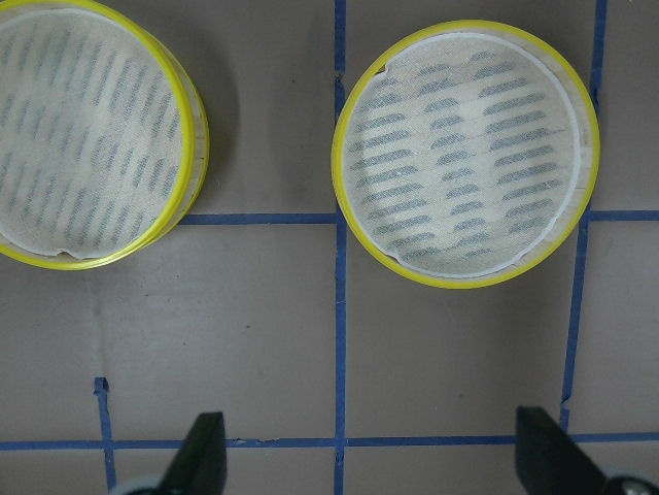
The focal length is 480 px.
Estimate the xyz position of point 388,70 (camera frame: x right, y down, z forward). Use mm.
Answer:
(48, -149, 405)

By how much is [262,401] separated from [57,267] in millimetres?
234

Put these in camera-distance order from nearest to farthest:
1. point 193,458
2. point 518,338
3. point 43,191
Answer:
point 193,458 < point 43,191 < point 518,338

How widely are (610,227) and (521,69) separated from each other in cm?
18.1

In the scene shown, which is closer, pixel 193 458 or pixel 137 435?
pixel 193 458

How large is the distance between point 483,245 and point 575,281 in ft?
0.375

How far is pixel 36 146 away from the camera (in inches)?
16.48

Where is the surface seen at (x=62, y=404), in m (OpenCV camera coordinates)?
(-0.280, 0.163, 0.497)

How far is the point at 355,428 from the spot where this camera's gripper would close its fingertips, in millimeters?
370

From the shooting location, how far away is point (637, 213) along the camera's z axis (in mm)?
466

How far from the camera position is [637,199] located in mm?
464

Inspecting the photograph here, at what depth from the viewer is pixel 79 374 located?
19.32 inches

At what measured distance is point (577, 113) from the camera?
15.90 inches

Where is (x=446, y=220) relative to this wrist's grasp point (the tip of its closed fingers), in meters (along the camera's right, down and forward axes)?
(0.094, -0.083, 0.280)

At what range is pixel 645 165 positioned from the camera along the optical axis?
1.502 feet

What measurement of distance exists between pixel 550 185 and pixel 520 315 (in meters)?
0.135

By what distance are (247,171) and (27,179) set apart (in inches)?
7.57

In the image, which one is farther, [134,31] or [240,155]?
[240,155]

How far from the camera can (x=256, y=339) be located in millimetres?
486

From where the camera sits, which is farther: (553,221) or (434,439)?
(434,439)

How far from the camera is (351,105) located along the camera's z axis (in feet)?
1.282

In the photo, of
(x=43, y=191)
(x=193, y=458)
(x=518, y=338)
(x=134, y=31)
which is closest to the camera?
(x=193, y=458)

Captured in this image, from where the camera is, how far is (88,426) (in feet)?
1.645

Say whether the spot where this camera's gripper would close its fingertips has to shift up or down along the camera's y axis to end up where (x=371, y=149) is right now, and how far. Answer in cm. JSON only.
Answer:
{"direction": "up", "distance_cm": 14.5}

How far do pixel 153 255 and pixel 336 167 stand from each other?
20.4cm

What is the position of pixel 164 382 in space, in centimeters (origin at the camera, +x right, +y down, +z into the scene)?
(-17.2, 13.8, 49.3)

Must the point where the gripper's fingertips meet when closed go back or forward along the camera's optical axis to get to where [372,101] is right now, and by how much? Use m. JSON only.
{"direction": "forward", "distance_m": 0.254}
